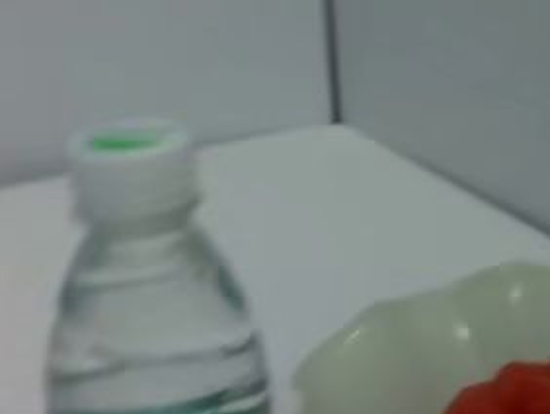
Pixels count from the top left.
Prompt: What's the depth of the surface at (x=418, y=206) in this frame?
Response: 71.4 centimetres.

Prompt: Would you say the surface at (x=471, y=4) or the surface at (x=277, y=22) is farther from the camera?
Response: The surface at (x=277, y=22).

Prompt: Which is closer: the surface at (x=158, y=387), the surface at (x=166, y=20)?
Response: The surface at (x=158, y=387).

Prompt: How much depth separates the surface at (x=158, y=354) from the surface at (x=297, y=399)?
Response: 21.0 centimetres.

